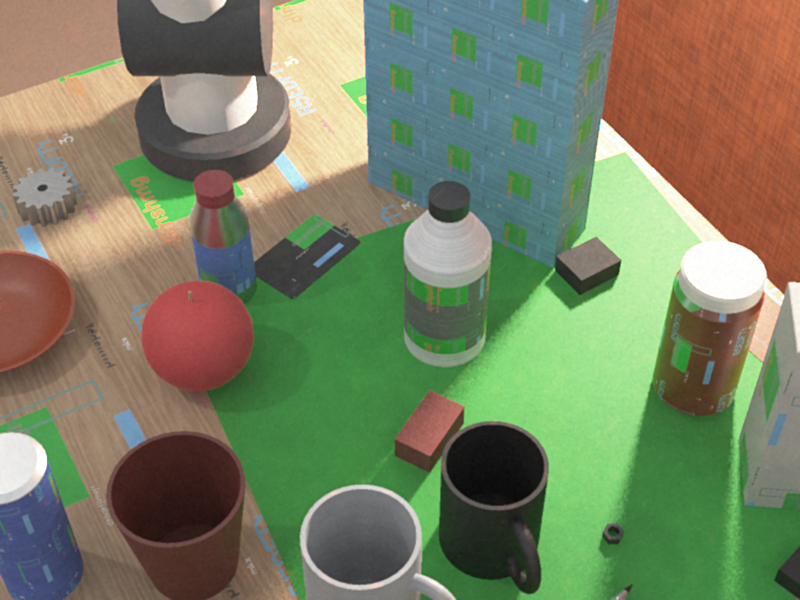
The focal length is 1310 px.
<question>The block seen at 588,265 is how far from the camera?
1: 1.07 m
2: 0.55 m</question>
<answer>1</answer>
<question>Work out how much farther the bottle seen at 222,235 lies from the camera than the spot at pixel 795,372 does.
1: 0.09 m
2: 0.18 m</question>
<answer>2</answer>
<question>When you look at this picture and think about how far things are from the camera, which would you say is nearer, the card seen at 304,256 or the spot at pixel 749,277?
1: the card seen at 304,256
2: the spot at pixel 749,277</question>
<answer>2</answer>
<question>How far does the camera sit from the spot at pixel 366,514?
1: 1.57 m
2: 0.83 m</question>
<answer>2</answer>
